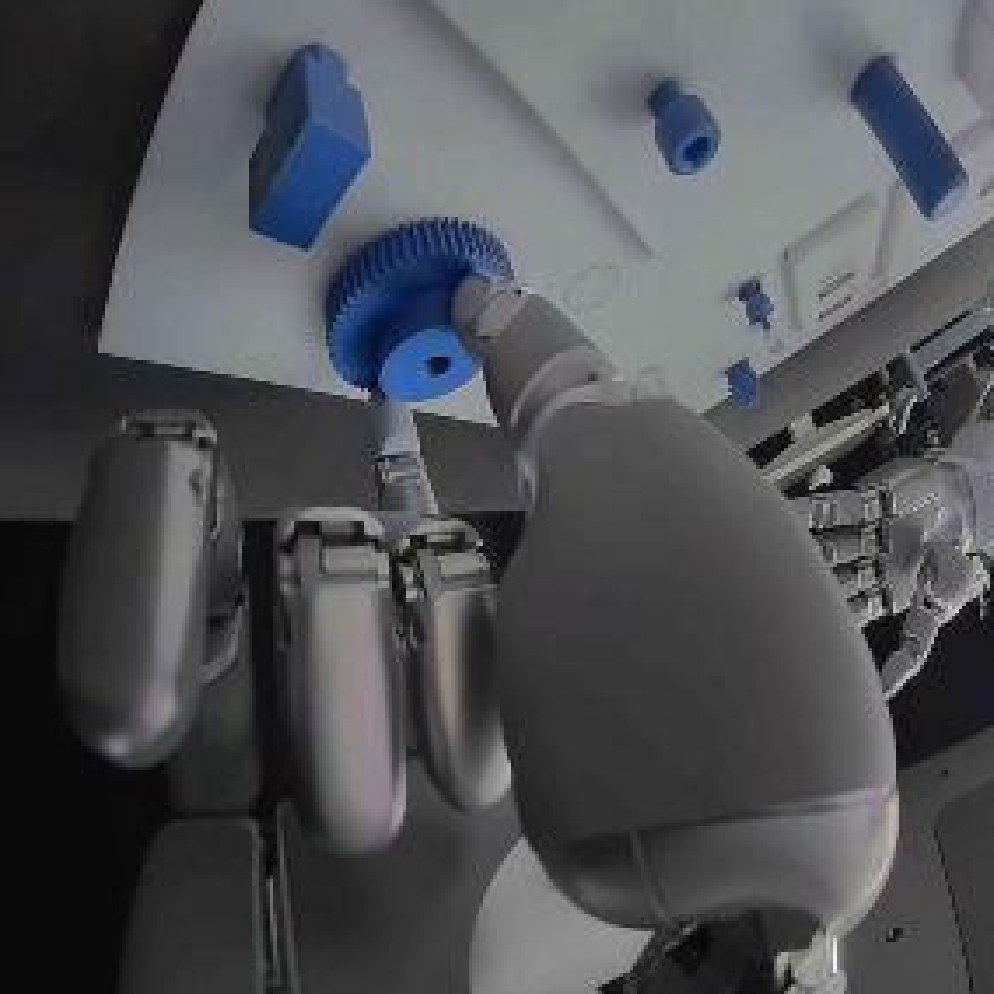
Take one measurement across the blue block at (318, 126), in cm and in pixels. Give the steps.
Actual size ≈ 3.0 cm
Opposite edges: (280, 242), (342, 56)
Size in the image = √((342 - 280)² + (242 - 56)²) = 196 px
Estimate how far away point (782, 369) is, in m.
0.380
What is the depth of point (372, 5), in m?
0.067
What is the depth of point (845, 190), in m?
0.164
